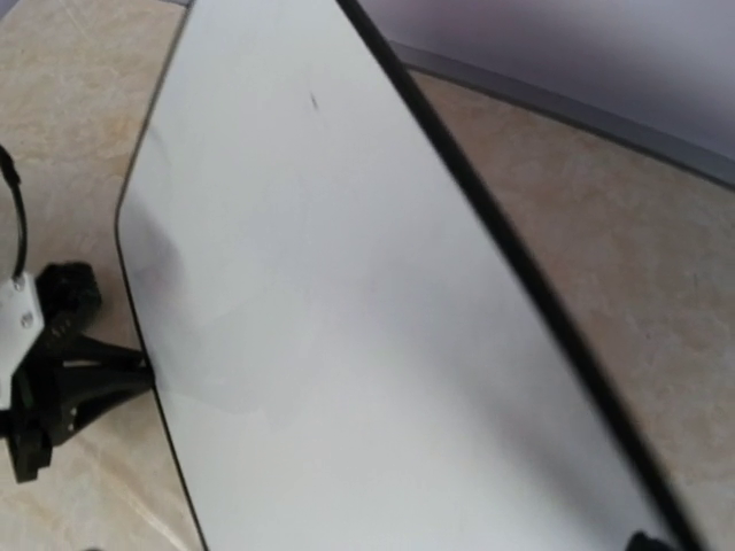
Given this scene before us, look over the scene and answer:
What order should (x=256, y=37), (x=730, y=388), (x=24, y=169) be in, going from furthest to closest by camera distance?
(x=24, y=169) > (x=730, y=388) > (x=256, y=37)

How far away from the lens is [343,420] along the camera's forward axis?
209mm

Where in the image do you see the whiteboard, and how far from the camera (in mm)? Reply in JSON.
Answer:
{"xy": [345, 344], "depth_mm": 206}

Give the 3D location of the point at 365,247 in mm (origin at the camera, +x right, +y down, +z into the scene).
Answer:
(1, -10, 195)

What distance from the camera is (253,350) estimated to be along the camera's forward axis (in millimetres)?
266

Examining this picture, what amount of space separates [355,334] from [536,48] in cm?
34.6

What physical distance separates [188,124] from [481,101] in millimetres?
257

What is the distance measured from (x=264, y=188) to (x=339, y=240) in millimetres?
60

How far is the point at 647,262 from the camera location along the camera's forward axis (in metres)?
0.40

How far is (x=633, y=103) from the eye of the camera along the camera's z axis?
437 millimetres

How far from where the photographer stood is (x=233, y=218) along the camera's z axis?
27.6 centimetres

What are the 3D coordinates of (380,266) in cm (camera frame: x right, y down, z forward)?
(0.6, -0.3, 18.9)

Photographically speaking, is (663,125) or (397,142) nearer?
(397,142)

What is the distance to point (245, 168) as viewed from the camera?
0.27m

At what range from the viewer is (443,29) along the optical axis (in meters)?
0.48

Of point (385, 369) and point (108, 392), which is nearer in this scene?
point (385, 369)

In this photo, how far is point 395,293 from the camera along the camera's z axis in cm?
18.4

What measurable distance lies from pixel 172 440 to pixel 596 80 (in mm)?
416
